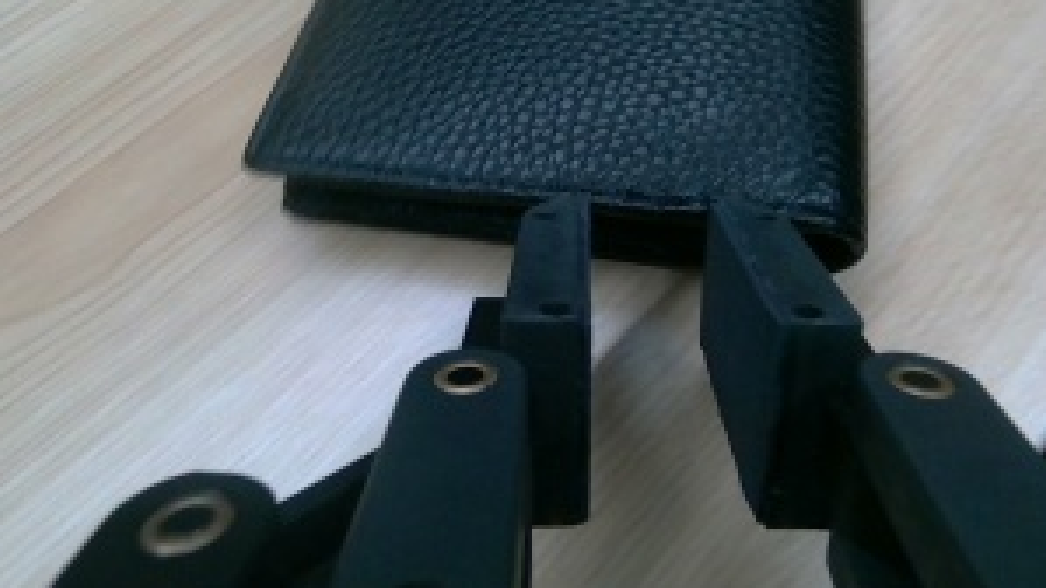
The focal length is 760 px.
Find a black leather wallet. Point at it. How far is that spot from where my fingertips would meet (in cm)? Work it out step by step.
Where the fingertips would meet: pixel (639, 268), depth ≈ 11.4 cm
Black leather wallet: pixel (582, 33), depth ≈ 11.9 cm
Ahead = object depth - fingertip depth = 11.9 - 11.4 = 0.5 cm
Right of the fingertips ≈ -0.8 cm
Down from the fingertips ≈ -3.6 cm
Total distance = √(ahead² + right² + down²) = √(0.5² + (-0.8)² + (-3.6)²) = 3.7 cm
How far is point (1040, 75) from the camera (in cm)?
13.7
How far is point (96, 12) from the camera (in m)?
0.162
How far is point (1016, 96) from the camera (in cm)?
13.5
